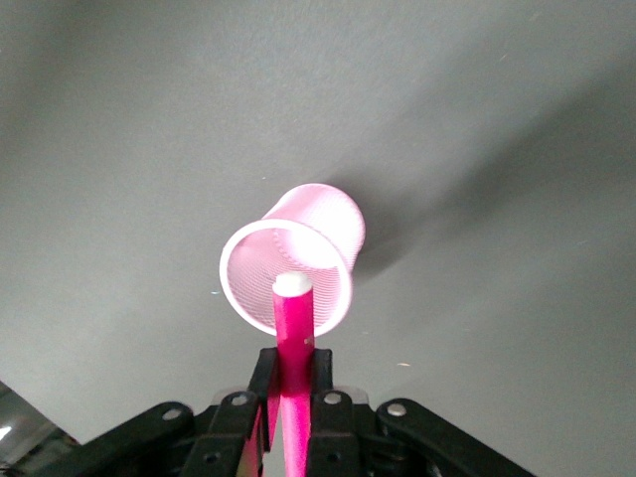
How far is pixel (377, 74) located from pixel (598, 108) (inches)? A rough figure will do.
6 inches

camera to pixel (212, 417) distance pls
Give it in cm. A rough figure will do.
12 centimetres

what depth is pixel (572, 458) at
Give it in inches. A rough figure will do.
15 inches

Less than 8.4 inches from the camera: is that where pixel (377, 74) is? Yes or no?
No

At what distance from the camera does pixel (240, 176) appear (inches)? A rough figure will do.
13 inches

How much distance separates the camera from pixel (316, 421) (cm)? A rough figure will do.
11 centimetres

